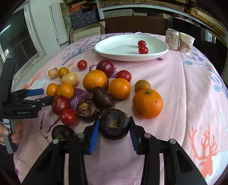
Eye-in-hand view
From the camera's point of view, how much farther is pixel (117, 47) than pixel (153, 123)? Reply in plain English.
I'd say 18.0 cm.
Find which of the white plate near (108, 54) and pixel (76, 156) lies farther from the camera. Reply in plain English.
The white plate near (108, 54), by depth.
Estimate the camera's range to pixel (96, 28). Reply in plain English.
About 90.8 cm from the camera.
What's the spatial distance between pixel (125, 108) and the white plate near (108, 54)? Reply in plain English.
That's roughly 14.1 cm.
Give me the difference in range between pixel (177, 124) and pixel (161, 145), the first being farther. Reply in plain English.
4.4 cm.
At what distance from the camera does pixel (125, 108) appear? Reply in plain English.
I'd estimate 14.2 cm.
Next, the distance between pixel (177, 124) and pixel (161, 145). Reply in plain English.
About 7.1 cm apart.
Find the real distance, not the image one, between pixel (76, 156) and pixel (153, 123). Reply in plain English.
11.1 cm
